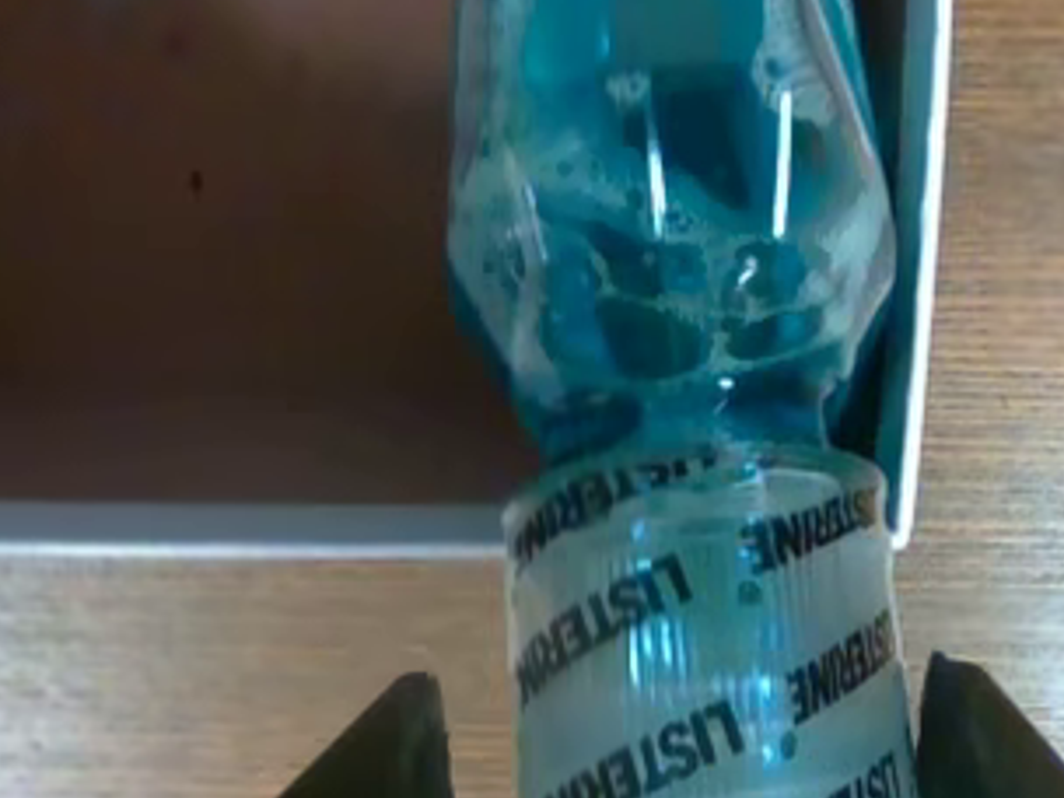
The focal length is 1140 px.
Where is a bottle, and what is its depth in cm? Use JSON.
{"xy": [670, 201], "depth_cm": 8.6}
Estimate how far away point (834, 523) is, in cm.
8.7
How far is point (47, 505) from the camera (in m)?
0.125
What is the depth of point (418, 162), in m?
0.200
